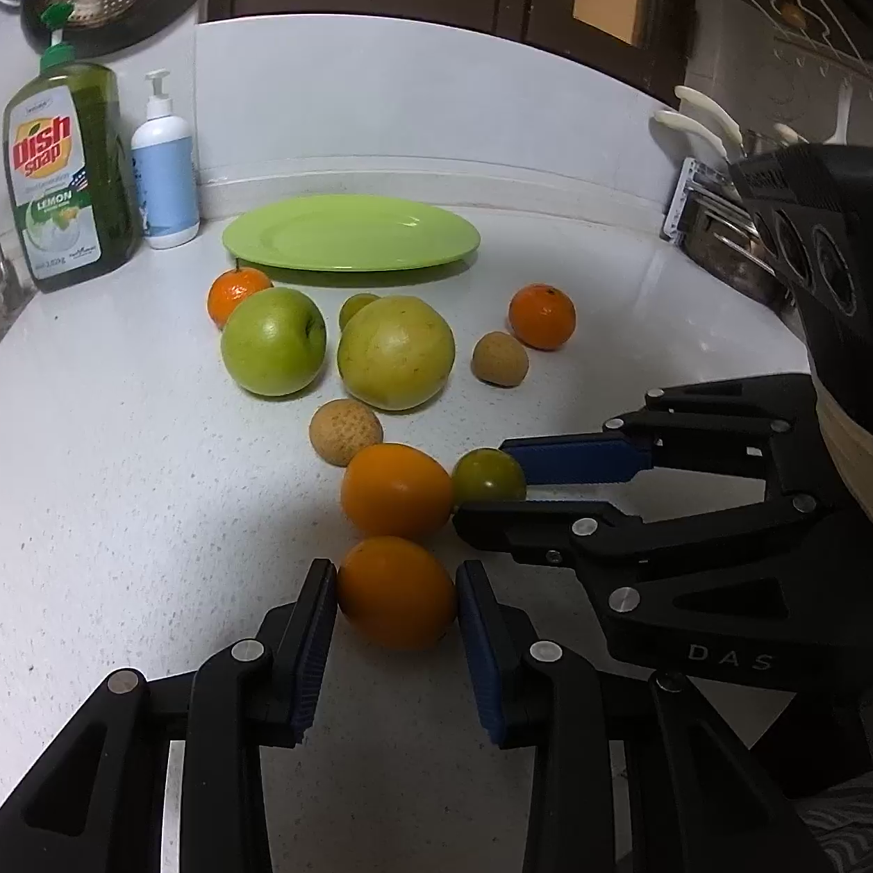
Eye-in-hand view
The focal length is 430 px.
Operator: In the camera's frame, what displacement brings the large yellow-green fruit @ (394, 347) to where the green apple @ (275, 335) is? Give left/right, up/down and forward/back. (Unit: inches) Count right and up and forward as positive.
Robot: [-1.9, 0.3, 0.0]
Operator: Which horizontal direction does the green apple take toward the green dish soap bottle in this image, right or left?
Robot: left
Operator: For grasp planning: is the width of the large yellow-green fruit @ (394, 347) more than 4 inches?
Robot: no
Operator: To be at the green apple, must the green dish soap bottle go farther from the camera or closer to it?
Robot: closer
